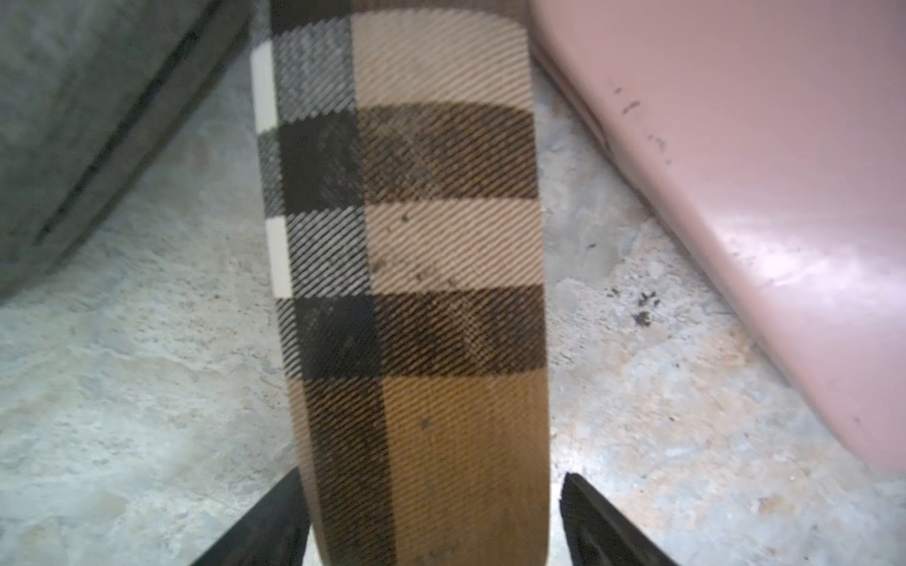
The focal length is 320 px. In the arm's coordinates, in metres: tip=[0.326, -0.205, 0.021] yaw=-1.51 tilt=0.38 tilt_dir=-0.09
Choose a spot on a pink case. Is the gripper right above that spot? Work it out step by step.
Pink case: at (741, 103)
Where the gripper would land: (438, 454)
Offset right in the picture ≈ 0.076 m
Offset up in the picture ≈ 0.098 m
Picture right, in the arm's axes = (cos(yaw), sin(yaw)) = (cos(-1.51), sin(-1.51)) = (0.061, -0.998)
Picture up, in the arm's axes = (-sin(yaw), cos(yaw)) = (0.998, 0.061)
Move = offset right × picture right + offset up × picture up = 0.076 × (0.061, -0.998) + 0.098 × (0.998, 0.061) = (0.102, -0.070) m
New position = tip + move = (0.326, -0.205) + (0.102, -0.070) = (0.428, -0.275) m
Distance to move = √(0.102² + (-0.070)²) = 0.124 m
Lined up (within 0.02 m)? 0.124 ≥ 0.02, so no
